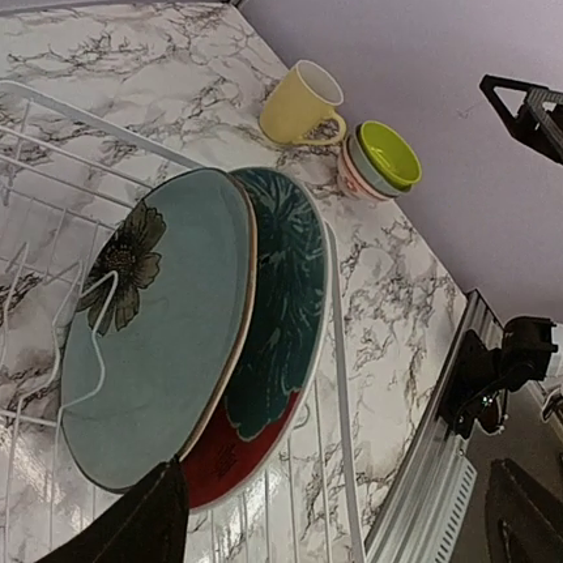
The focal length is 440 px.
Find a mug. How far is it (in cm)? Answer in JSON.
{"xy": [306, 98], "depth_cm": 52.9}
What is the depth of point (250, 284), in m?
0.185
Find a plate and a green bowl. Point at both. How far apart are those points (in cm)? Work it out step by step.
Plate: pixel (182, 255), depth ≈ 24.0 cm
Green bowl: pixel (405, 163), depth ≈ 65.2 cm
Difference in the image plane ≈ 24.2 cm
Depth difference = 65.2 − 24.0 = 41.2 cm
Total distance = √(difference in the image plane² + depth difference²) = √(24.2² + 41.2²) = 47.8 cm
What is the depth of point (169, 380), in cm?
20.2
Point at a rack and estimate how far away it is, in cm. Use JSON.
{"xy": [16, 210], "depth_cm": 30.5}
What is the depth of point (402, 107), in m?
0.717
